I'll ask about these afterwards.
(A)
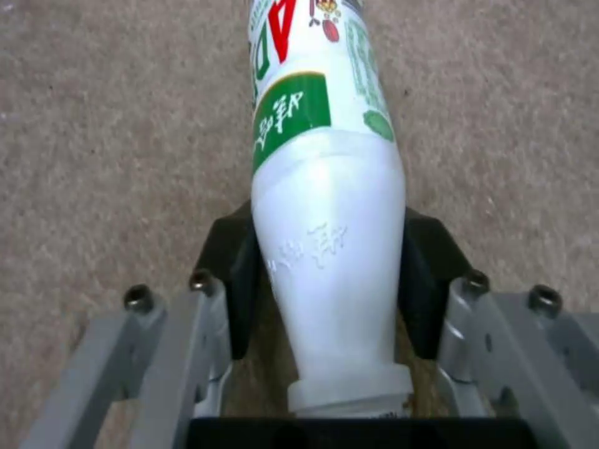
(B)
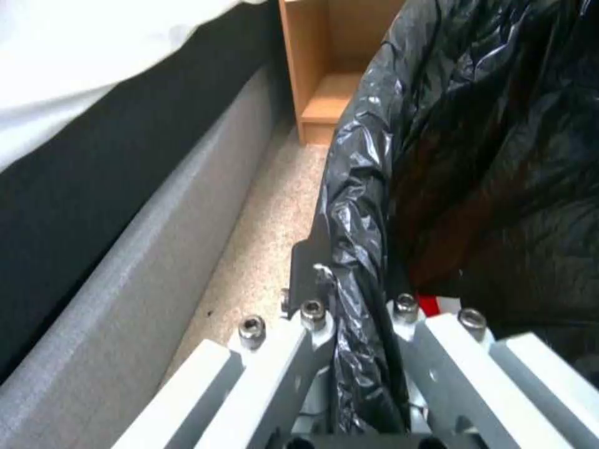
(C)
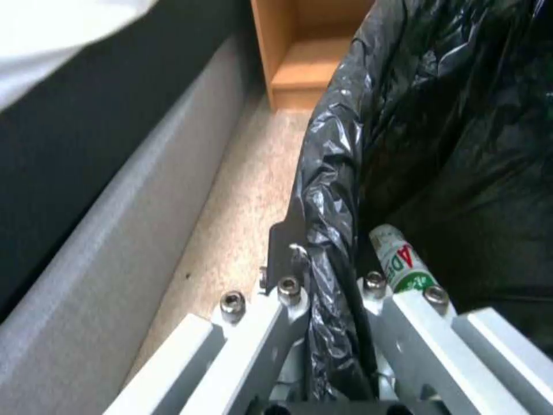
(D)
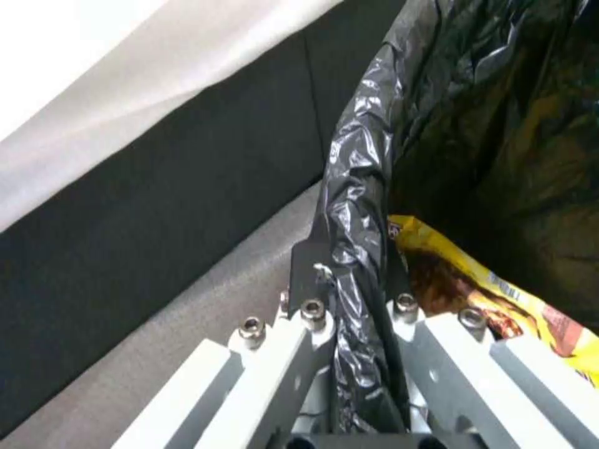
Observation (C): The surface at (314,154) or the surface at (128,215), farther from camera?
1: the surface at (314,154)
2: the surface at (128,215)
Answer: 2
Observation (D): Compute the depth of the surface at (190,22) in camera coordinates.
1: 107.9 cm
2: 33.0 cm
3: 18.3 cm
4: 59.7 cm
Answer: 3
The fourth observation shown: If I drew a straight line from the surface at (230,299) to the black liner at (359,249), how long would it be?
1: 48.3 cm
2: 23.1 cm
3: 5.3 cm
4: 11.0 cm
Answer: 2
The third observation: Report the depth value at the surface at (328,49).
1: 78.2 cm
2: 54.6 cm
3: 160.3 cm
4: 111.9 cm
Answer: 1
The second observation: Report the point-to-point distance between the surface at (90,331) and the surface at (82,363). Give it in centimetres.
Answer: 2.7 cm.
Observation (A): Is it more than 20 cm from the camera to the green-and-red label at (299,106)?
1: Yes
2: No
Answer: 2
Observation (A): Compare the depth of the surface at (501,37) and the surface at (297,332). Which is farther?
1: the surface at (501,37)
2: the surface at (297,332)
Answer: 1
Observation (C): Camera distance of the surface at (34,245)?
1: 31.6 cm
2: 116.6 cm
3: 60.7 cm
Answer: 1
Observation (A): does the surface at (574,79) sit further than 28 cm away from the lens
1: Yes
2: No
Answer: 2
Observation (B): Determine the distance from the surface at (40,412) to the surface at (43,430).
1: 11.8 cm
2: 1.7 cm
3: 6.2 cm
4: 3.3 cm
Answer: 2
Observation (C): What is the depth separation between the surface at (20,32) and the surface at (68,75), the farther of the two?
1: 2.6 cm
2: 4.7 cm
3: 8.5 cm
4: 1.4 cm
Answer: 2
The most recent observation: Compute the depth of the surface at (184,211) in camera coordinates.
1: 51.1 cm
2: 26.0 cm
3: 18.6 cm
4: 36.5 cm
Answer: 2
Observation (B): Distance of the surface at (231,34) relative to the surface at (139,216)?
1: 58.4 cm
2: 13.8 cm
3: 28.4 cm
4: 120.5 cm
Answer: 3
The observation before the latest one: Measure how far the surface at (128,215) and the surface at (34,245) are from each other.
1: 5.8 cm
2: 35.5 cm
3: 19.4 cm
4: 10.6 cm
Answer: 4
